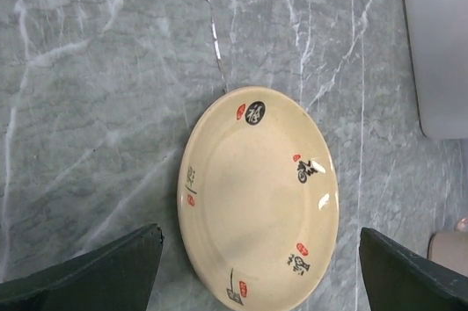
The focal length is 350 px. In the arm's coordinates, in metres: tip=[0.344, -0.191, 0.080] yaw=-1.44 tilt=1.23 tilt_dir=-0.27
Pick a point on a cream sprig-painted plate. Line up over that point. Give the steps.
Cream sprig-painted plate: at (258, 199)
Where the gripper would land: (192, 236)
Gap right in the picture ≈ 0.057 m
Gap up in the picture ≈ 0.028 m
Picture right, in the arm's axes = (cos(yaw), sin(yaw)) = (cos(-1.44), sin(-1.44)) = (0.130, -0.991)
Picture up, in the arm's axes = (-sin(yaw), cos(yaw)) = (0.991, 0.130)
Move = gap right × picture right + gap up × picture up = 0.057 × (0.130, -0.991) + 0.028 × (0.991, 0.130) = (0.035, -0.053) m
Target = tip + move = (0.344, -0.191) + (0.035, -0.053) = (0.379, -0.244) m
Distance to move = √(0.035² + (-0.053)²) = 0.064 m
Already lined up (within 0.02 m)? 0.064 ≥ 0.02, so no
